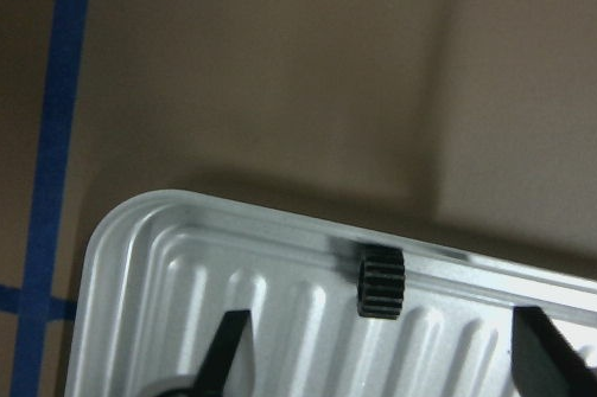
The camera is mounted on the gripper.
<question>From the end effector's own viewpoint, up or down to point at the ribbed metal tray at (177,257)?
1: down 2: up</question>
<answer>2</answer>
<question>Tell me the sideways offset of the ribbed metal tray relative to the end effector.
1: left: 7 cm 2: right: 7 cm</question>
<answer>1</answer>
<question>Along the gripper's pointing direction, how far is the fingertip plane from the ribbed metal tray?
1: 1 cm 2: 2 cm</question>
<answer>2</answer>
